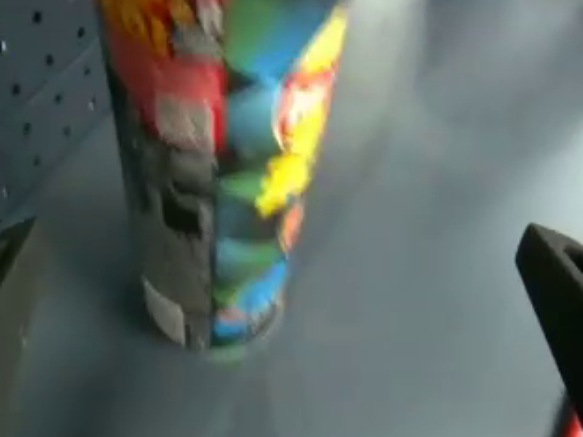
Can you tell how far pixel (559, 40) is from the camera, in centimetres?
Looks like 47.6 centimetres.
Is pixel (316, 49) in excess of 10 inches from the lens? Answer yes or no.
no
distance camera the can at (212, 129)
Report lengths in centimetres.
About 17.4 centimetres from the camera.
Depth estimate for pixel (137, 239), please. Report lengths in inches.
Looks like 9.5 inches.
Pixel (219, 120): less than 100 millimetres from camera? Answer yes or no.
no
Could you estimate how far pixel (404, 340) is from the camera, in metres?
Pixel (404, 340) sits about 0.315 metres away.
